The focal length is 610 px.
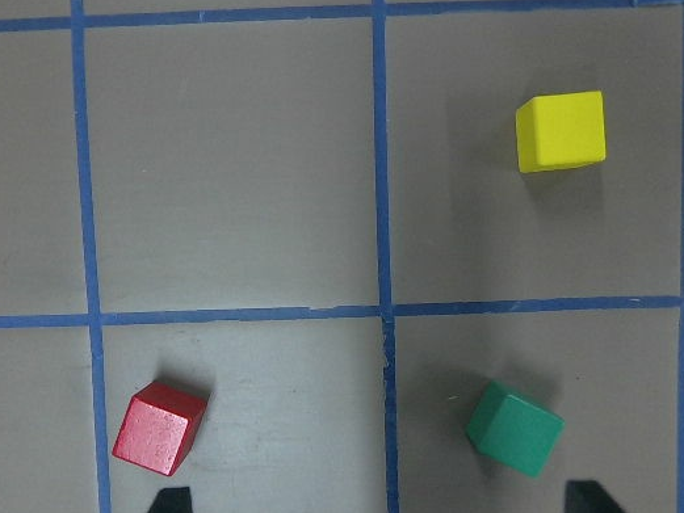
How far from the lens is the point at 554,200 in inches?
19.41

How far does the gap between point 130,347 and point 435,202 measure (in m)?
0.275

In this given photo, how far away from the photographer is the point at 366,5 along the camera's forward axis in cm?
48.6

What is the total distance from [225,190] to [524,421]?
0.291m

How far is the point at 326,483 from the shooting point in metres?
0.499

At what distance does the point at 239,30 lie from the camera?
0.485 meters

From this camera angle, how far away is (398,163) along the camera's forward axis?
490 mm

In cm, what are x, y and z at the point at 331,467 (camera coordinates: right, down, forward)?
(-0.9, 17.6, 49.9)

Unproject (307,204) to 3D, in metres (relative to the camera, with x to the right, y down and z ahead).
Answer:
(-0.028, -0.042, 0.491)

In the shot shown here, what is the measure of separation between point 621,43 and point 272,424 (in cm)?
41.4

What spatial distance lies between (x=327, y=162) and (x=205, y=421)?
0.774 feet

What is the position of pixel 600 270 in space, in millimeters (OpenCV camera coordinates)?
(209, 12, 496)

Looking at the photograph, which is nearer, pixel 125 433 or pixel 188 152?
pixel 125 433

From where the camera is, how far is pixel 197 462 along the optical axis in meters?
0.498

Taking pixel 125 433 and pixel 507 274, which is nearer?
pixel 125 433

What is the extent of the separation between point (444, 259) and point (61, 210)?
12.33 inches

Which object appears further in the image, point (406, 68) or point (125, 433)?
point (406, 68)

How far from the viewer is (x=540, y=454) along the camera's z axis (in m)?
0.447

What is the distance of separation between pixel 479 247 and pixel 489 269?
20mm

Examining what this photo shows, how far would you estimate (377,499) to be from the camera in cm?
50.0

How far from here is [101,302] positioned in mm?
492
